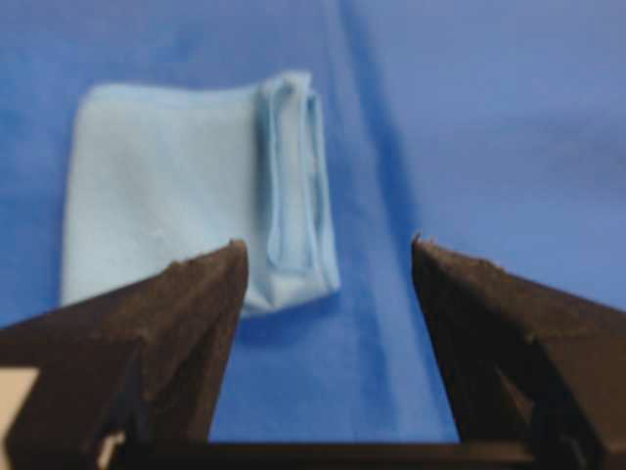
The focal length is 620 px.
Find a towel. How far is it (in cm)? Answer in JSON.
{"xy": [179, 171], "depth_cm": 34.1}
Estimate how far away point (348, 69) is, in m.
0.396
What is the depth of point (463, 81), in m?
0.387
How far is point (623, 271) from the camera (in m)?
0.330
